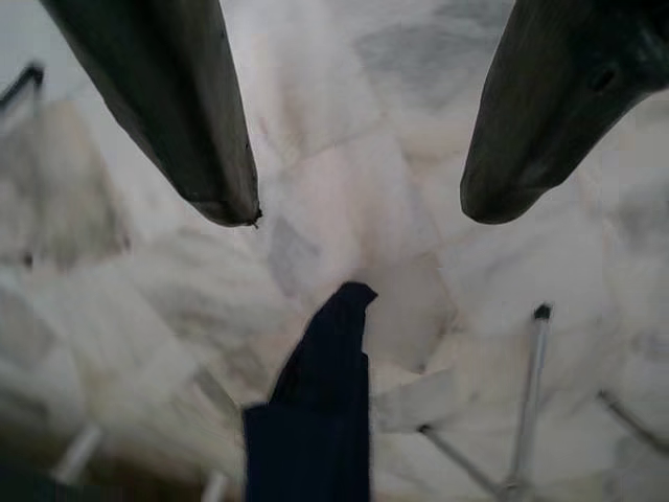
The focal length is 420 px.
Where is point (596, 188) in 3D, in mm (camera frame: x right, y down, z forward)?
(475, -124, 762)

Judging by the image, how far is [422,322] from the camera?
927 millimetres

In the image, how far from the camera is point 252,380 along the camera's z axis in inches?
42.42

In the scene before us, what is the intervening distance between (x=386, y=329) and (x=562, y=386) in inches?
17.29

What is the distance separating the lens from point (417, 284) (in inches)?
34.72

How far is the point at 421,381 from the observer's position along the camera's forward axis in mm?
1013

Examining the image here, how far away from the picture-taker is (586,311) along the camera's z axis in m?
0.876

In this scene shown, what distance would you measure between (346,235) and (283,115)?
25.7 centimetres

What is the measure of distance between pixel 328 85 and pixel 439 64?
18.1 centimetres

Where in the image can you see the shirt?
(320, 417)

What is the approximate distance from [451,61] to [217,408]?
1013 mm

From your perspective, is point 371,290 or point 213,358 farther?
point 213,358

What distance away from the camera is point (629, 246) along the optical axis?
0.808 m

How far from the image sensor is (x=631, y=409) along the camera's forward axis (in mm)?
987

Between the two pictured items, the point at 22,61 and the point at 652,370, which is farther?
the point at 652,370

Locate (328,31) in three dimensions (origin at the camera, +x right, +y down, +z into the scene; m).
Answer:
(-0.011, -0.355, 0.660)

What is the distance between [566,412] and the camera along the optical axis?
101.4 centimetres
